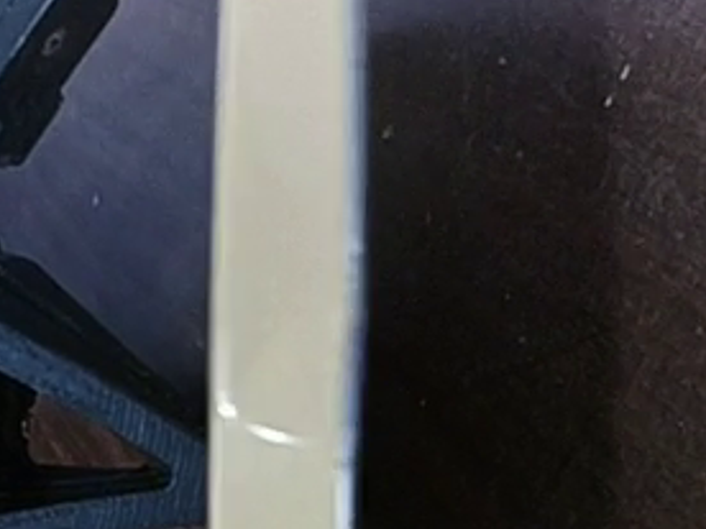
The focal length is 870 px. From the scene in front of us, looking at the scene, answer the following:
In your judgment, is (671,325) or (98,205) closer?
(671,325)

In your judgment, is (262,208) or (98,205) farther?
(98,205)

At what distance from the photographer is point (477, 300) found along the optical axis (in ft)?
0.524

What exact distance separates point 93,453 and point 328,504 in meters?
0.205

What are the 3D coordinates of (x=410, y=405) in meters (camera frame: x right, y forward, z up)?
(0.011, 0.167, -0.027)

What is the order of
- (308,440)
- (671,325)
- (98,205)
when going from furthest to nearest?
(98,205), (671,325), (308,440)

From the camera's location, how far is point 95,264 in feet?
0.928

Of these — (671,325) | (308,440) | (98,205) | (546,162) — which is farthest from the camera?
(98,205)

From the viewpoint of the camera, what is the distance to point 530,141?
0.157 metres

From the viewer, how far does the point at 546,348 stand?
0.146 m

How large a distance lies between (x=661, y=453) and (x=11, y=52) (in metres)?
0.140

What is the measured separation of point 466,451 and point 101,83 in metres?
0.215

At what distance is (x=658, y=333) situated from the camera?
0.429 feet

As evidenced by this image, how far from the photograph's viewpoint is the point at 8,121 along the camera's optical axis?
0.586 feet

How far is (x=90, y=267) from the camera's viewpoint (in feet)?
0.942

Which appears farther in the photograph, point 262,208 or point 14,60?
point 14,60

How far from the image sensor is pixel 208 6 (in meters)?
0.257

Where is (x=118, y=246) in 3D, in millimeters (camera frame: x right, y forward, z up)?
(-75, 273, 6)

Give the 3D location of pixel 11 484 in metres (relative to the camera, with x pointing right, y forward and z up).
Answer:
(-0.079, 0.186, -0.050)

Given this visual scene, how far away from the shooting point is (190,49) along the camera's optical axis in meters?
0.260

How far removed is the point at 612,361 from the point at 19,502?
0.420 ft

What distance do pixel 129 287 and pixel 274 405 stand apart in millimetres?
195
